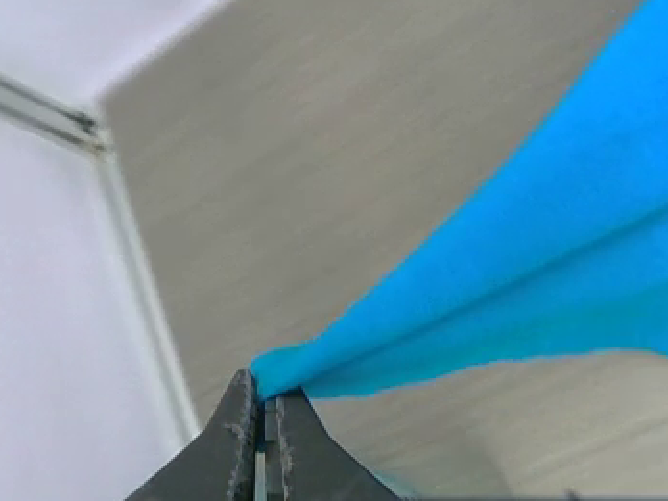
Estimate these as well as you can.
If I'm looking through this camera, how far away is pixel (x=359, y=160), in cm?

59.6 cm.

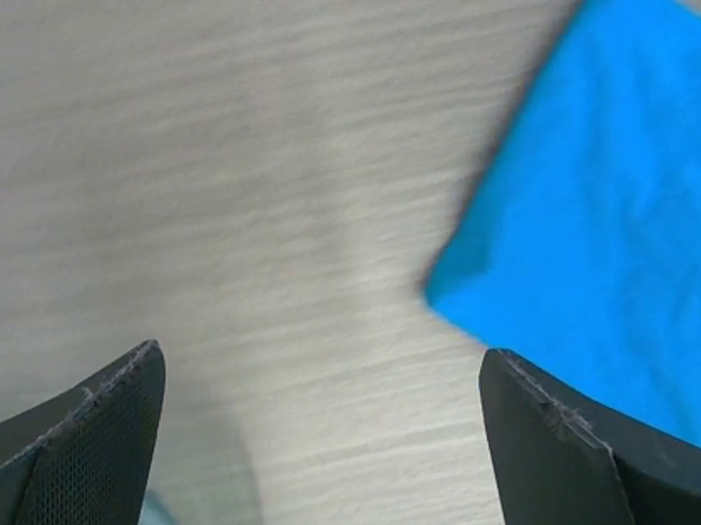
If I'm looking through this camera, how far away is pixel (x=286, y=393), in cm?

38.4 cm.

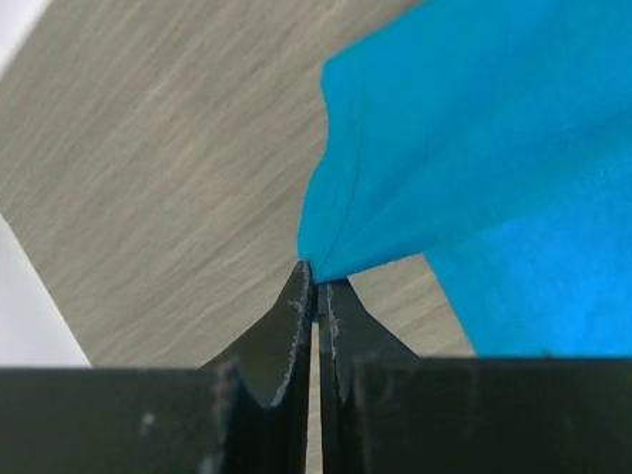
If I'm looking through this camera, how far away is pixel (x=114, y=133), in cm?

29.9 cm.

